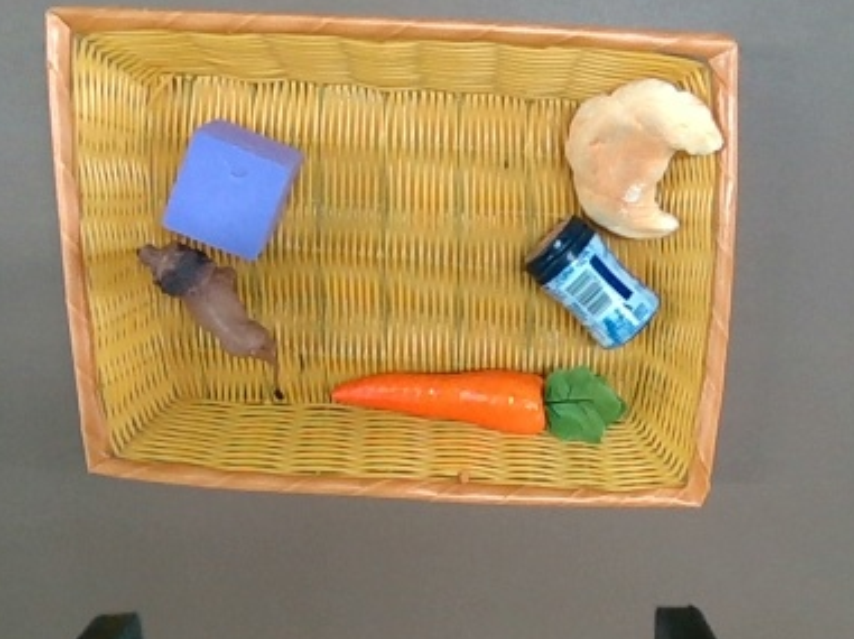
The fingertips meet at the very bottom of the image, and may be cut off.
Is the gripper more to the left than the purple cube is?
no

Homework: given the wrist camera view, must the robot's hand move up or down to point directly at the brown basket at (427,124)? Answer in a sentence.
To aim directly at the brown basket, the end effector must shift, in its own camera frame, up.

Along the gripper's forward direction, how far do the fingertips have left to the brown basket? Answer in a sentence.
The approach-axis offset between the TCP and the brown basket is 0.403 meters.

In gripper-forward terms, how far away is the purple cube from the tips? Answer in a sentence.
The forward offset of the purple cube from the gripper's fingertips along the tool axis is 0.352 meters.

